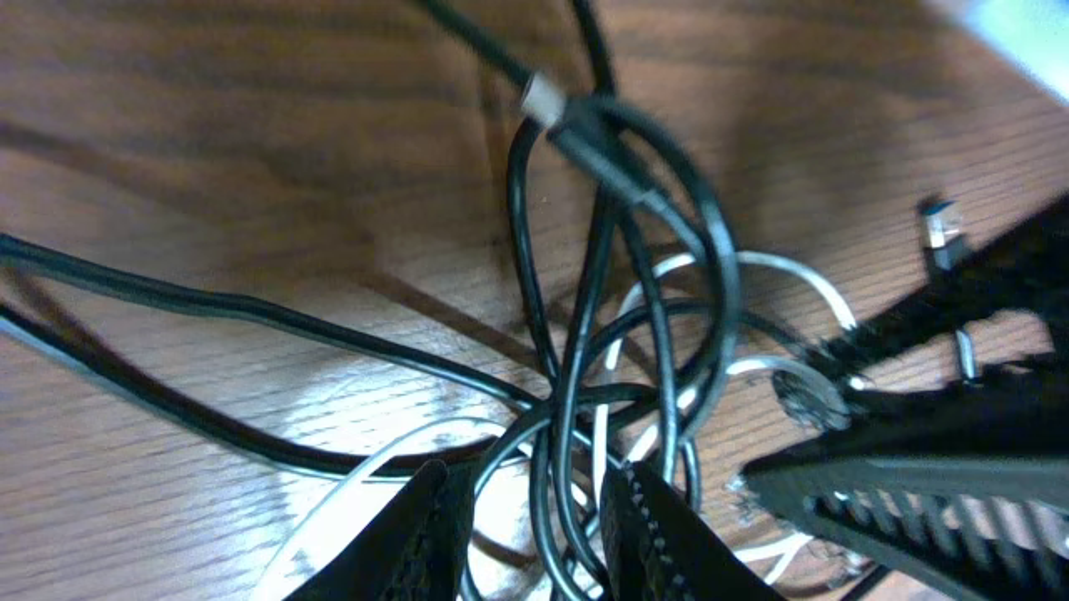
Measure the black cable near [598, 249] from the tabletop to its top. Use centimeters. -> 2.7 cm
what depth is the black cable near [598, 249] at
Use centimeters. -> 13.1 cm
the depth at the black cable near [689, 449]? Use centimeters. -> 14.9 cm
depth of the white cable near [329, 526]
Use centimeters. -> 13.8 cm
